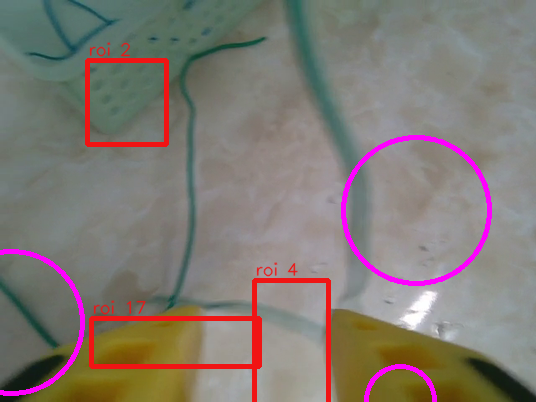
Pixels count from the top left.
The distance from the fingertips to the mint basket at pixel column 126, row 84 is 17.9 centimeters.
